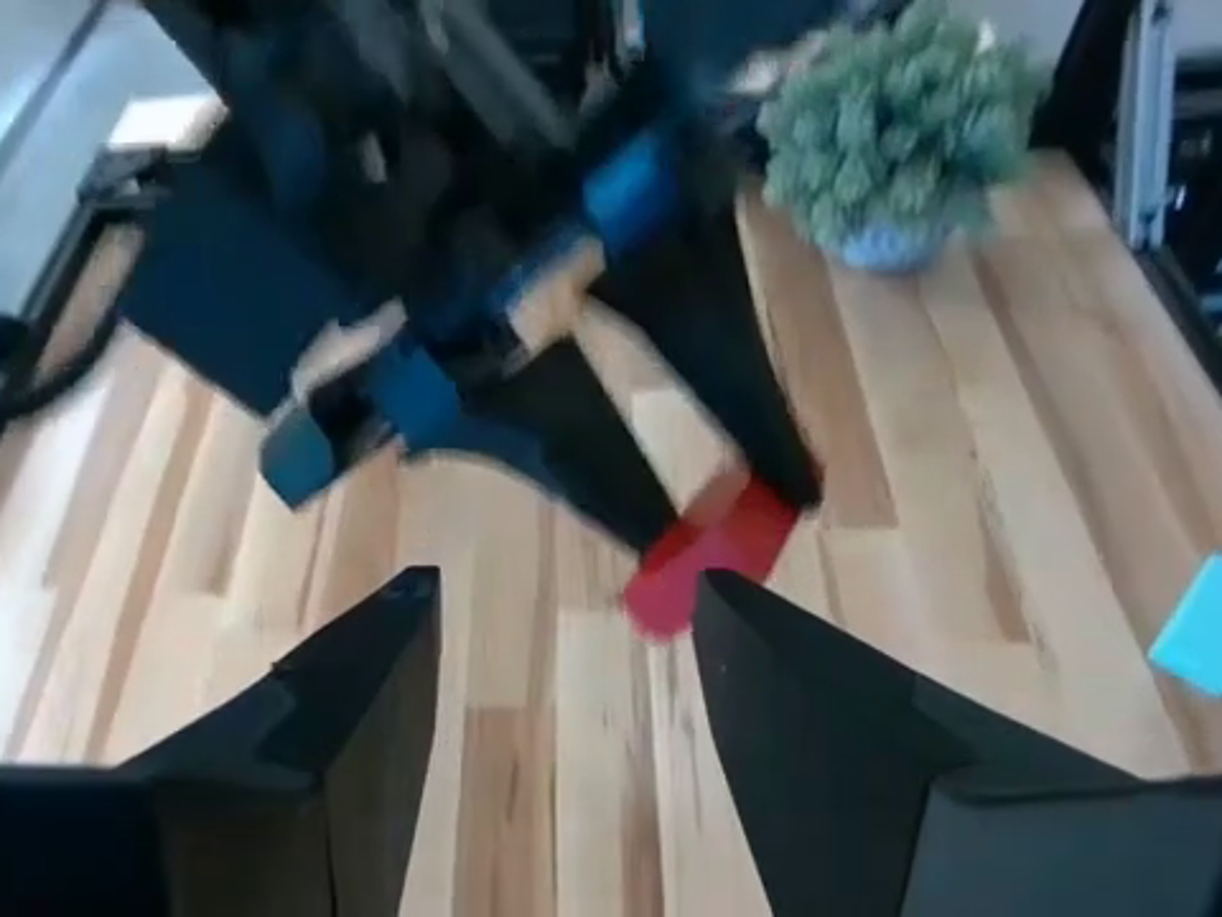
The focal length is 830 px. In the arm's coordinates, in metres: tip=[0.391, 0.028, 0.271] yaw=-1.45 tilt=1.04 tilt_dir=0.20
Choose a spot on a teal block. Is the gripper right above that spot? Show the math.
Teal block: at (1205, 645)
Spot straight below the gripper: below the image
Gap right in the image ~ 0.259 m
Gap up in the image ~ 0.110 m
Image right, in the arm's axes = (cos(yaw), sin(yaw)) = (cos(-1.45), sin(-1.45)) = (0.121, -0.993)
Image up, in the arm's axes = (-sin(yaw), cos(yaw)) = (0.993, 0.121)
Move = gap right * image right + gap up * image up = 0.259 * (0.121, -0.993) + 0.110 * (0.993, 0.121) = (0.141, -0.244) m
New position = tip + move = (0.391, 0.028) + (0.141, -0.244) = (0.532, -0.216) m
Length of the move = sqrt(0.141**2 + (-0.244)**2) = 0.282 m
Lined up (within 0.02 m)? 0.282 >= 0.02, so no
